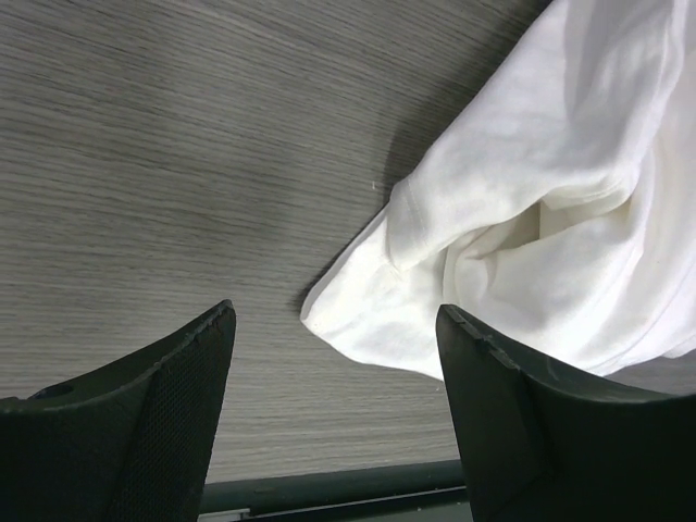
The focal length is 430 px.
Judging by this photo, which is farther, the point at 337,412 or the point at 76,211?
the point at 337,412

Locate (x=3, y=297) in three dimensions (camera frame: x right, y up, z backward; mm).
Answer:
(-135, -13, -165)

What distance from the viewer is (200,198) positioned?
0.185 metres

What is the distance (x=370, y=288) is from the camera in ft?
0.750

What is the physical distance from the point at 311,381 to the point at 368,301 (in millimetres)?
54

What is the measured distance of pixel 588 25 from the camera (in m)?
0.194

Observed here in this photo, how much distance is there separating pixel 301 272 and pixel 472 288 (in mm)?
90

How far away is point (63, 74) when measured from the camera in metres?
0.153

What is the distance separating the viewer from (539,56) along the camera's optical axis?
198 mm

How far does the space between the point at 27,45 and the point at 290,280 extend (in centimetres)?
13.5

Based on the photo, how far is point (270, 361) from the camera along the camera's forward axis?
221 mm

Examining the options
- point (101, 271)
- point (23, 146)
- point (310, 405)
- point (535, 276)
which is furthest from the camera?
point (310, 405)

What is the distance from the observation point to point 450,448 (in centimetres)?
30.1

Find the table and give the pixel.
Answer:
[163, 163]

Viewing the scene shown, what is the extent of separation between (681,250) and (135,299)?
10.26 inches

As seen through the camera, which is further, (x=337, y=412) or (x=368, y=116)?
(x=337, y=412)

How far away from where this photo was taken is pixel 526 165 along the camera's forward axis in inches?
7.24

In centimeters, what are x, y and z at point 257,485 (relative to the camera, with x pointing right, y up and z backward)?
(-5.3, -12.7, -24.3)
